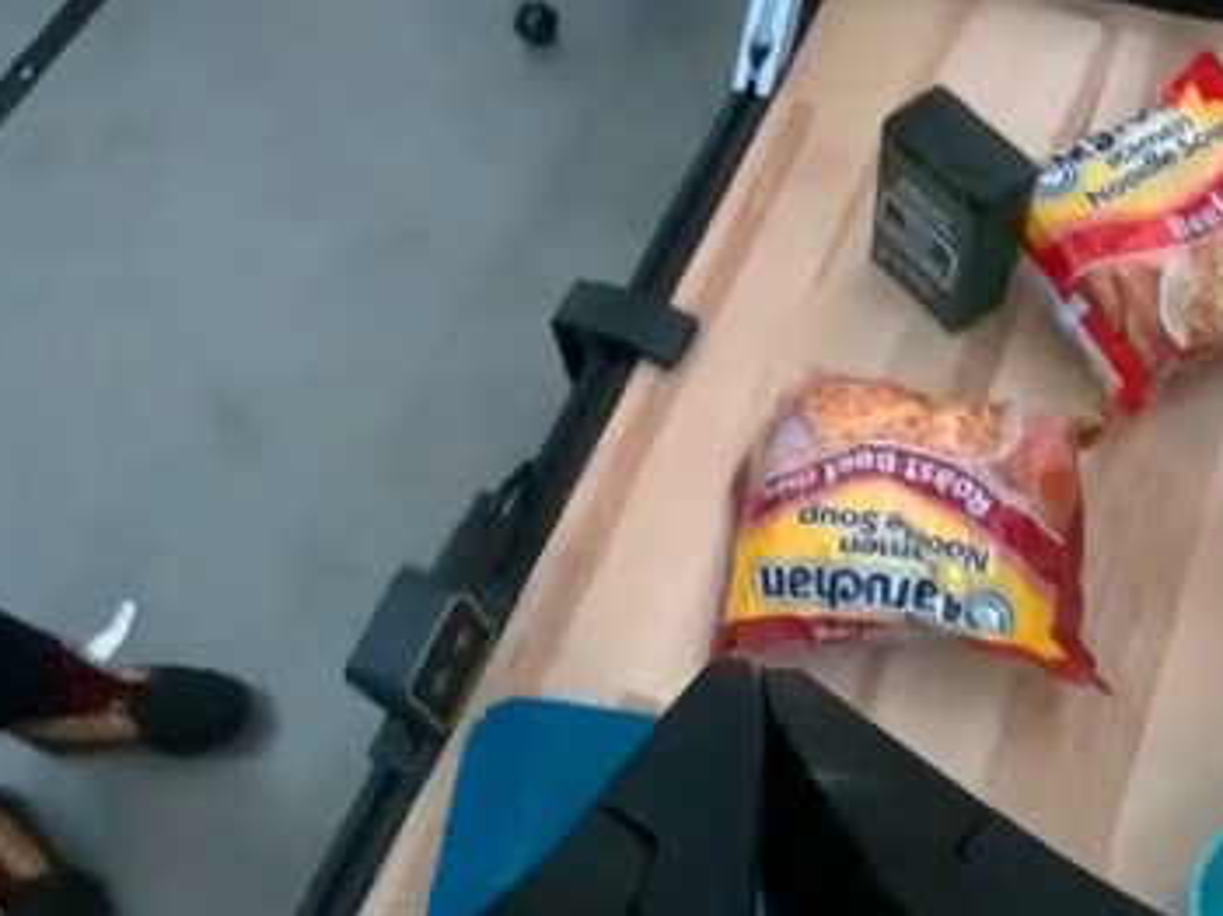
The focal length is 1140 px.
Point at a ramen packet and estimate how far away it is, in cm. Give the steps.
Position in the image: (906, 529)
Opposite edges: (734, 508), (1082, 540)
Apparent size = sqrt((1082 - 734)^2 + (540 - 508)^2) = 349 px
True size ≈ 12.4 cm
Distance from the camera = focal length * true size / apparent size = 1140 * 12.4 / 349 = 40.5 cm
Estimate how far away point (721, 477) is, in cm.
46.0
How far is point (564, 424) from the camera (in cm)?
48.0
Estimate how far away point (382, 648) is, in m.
0.39
